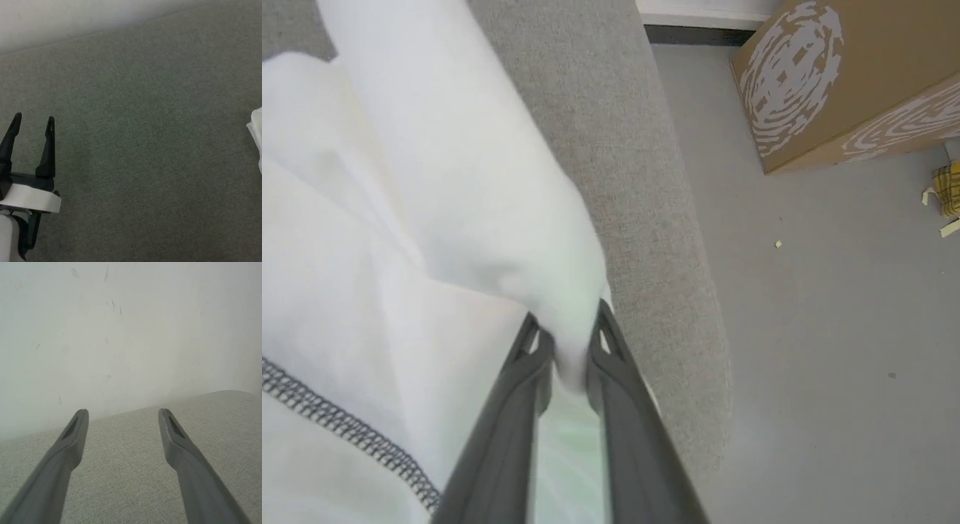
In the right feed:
- The garment at <325, 217> is how far from the camera?
- 100 millimetres.
- How far does the camera sit from the spot at pixel <874, 313>?
- 746 millimetres.
- I need the actual distance from the brown patterned cardboard box at <870, 73> to the garment at <325, 217>, not the on-screen one.
- 650 millimetres.
- Estimate depth: the brown patterned cardboard box at <870, 73>.
- 512 millimetres.
